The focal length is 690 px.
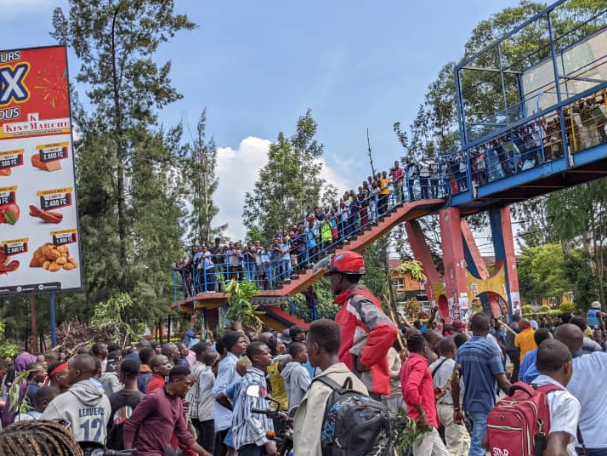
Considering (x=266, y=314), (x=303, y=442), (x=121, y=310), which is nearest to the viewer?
(x=303, y=442)

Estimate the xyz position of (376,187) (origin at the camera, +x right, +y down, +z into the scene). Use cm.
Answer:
(215, -120, 2072)

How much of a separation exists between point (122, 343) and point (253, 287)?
5.93 metres

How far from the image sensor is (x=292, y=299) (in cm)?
2086

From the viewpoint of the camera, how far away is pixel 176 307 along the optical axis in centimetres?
2495

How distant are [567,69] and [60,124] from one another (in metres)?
12.9

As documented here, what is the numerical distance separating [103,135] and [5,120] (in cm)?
1006

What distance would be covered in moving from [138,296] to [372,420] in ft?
80.4

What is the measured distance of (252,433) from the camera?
5629 millimetres

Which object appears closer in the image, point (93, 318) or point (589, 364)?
point (589, 364)

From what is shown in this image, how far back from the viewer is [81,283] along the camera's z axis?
1671 centimetres

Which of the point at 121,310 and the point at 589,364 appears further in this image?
the point at 121,310

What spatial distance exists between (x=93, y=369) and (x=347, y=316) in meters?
2.45

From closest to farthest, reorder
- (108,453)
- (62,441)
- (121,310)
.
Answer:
(62,441) < (108,453) < (121,310)

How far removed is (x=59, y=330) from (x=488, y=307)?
15.8 m

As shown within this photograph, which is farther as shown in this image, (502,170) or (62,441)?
(502,170)

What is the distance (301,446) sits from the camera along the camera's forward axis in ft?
11.2

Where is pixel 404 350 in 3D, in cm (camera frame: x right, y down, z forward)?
(99, 122, 691)

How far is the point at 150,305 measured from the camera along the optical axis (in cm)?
2741

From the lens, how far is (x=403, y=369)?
608 cm

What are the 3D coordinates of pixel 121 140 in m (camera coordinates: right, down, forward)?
(-7.25, -3.48, 27.30)

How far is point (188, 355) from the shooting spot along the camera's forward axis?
11.0 meters

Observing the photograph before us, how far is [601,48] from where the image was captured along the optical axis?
16932 millimetres
